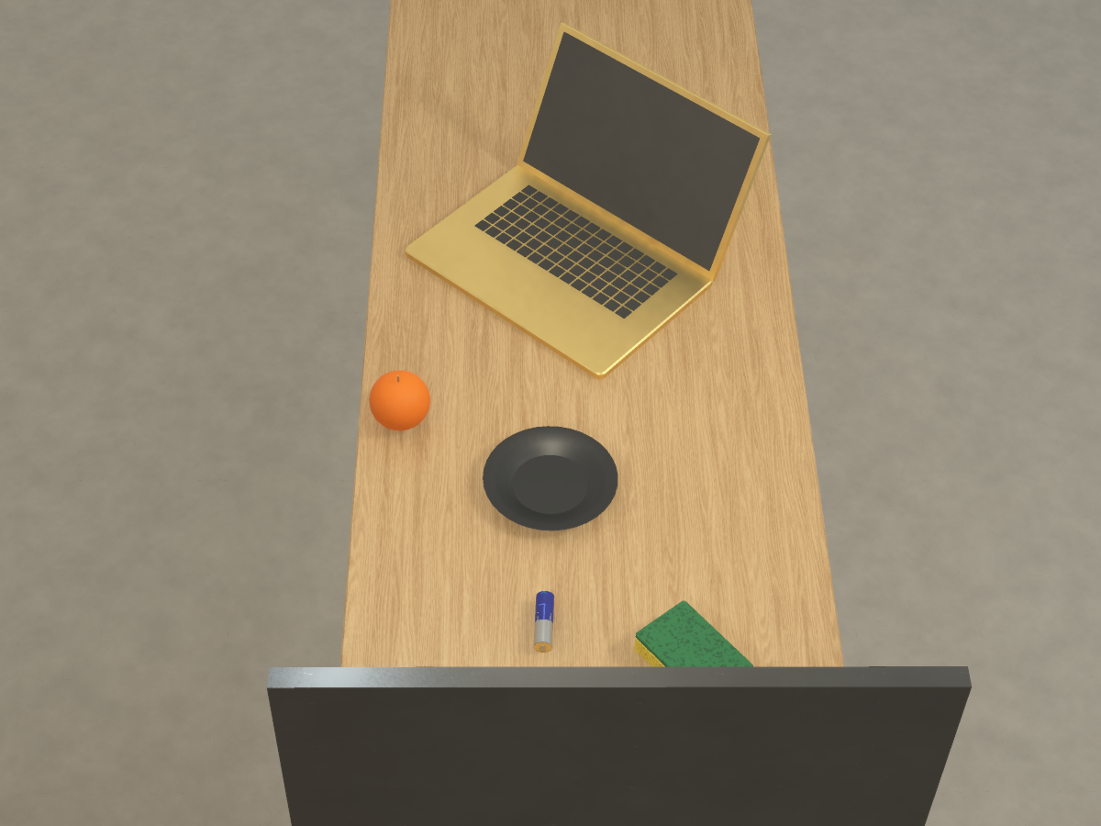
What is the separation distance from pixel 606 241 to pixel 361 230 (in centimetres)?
143.2

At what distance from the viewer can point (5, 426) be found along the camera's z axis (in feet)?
11.365

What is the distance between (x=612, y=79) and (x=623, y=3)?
1.454 ft

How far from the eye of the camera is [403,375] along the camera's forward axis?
2.244 meters

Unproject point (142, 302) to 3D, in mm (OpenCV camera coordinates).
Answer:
(-813, -220, 3685)

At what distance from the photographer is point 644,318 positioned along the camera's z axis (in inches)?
94.19

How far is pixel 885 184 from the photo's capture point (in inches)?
155.71

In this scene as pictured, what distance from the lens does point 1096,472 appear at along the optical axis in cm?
343.2

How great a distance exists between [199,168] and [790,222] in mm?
1262

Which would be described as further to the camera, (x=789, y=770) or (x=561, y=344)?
(x=561, y=344)

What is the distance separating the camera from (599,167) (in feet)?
8.222

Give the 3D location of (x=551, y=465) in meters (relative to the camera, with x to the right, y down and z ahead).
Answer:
(0.002, 0.064, 2.237)

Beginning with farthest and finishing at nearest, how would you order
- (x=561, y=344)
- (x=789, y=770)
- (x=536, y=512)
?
(x=561, y=344), (x=536, y=512), (x=789, y=770)

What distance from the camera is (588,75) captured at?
2.482 metres

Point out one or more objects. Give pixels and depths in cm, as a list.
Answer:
- plate (550, 478): 222.3 cm

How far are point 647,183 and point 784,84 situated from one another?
1805 mm

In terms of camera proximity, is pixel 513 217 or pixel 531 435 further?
pixel 513 217

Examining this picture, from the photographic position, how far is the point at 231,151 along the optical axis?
157.10 inches
